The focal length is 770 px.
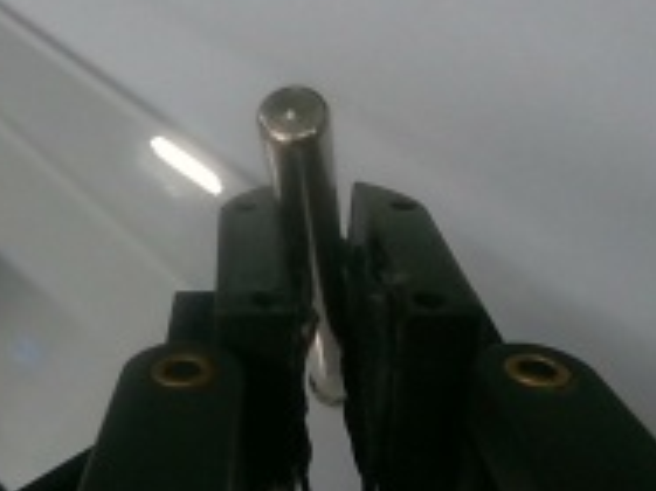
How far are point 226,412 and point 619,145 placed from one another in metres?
0.133

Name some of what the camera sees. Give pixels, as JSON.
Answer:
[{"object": "short shiny metal pin", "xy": [299, 205]}]

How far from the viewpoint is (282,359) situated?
0.078 meters

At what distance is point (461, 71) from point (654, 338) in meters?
0.074

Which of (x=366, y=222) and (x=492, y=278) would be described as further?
(x=492, y=278)

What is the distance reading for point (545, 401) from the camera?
7.0cm

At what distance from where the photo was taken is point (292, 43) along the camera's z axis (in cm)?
19.8

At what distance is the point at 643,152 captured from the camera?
172 millimetres

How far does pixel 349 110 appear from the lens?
0.186 meters

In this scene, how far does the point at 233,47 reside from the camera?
20.0 cm

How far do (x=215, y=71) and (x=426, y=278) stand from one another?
0.430 ft

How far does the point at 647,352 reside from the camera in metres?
0.153

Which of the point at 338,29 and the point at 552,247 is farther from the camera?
the point at 338,29

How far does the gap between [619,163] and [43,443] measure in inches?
5.42

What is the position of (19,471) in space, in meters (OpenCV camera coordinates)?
(-0.066, 0.048, 0.158)

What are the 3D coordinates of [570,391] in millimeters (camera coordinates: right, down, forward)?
(22, 13, 72)

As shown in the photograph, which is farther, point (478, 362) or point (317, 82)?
point (317, 82)

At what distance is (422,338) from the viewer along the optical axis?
0.077 m
